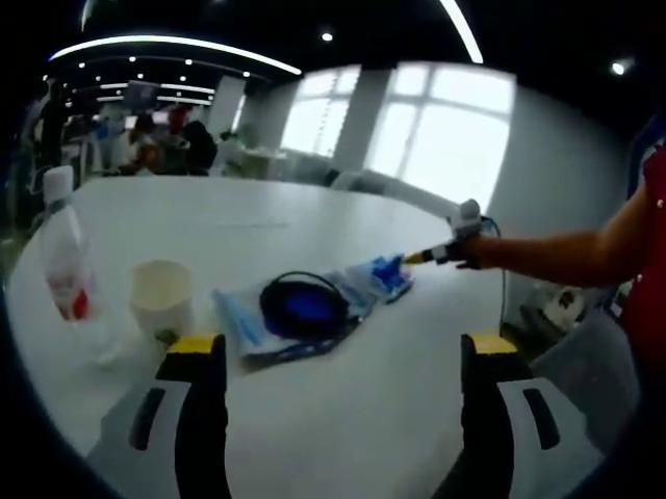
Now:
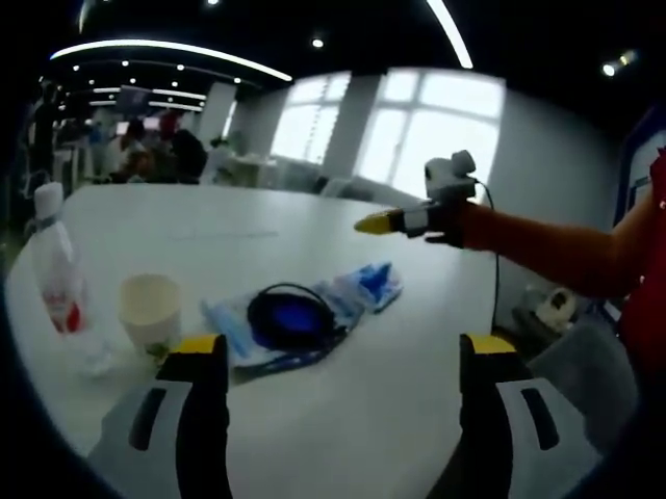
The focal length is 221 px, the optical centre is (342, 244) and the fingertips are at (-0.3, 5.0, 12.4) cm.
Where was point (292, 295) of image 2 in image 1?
[305, 283]
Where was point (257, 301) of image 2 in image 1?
[269, 290]
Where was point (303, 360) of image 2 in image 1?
[316, 348]
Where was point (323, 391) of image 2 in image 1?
[333, 381]
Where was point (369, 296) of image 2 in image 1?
[382, 287]
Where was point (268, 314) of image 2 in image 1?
[280, 302]
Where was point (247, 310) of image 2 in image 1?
[259, 298]
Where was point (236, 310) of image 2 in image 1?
[249, 297]
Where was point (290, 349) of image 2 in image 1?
[303, 338]
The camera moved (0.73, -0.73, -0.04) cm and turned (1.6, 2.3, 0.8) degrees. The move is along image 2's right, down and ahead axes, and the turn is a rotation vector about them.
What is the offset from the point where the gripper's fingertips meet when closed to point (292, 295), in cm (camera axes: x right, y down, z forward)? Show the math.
In image 1: (305, 283)
Lens distortion: small
With the camera's turn undone = (305, 283) rotated by (-1.6, -2.3, -0.8) degrees = (296, 290)
Disparity in y = 290 - 295 = -5 px, too small to triangulate
Depth by eye ≈ 31.1 cm
Right of the camera ≈ -7.2 cm
Down from the camera ≈ 7.6 cm
Offset = (right, down, depth) - fingertips = (-7.2, 7.6, 31.1) - (-0.3, 5.0, 12.4) = (-6.9, 2.6, 18.7) cm
Is that point where the fingertips would close? no
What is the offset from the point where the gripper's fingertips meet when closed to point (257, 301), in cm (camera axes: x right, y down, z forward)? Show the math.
In image 1: (269, 290)
Lens distortion: small
With the camera's turn undone = (269, 290) rotated by (-1.6, -2.3, -0.8) degrees = (259, 298)
Disparity in y = 298 - 301 = -3 px, too small to triangulate
Depth by eye ≈ 27.3 cm
Right of the camera ≈ -11.3 cm
Down from the camera ≈ 7.8 cm
Offset = (right, down, depth) - fingertips = (-11.3, 7.8, 27.3) - (-0.3, 5.0, 12.4) = (-11.0, 2.8, 14.9) cm
Is that point where the fingertips would close? no
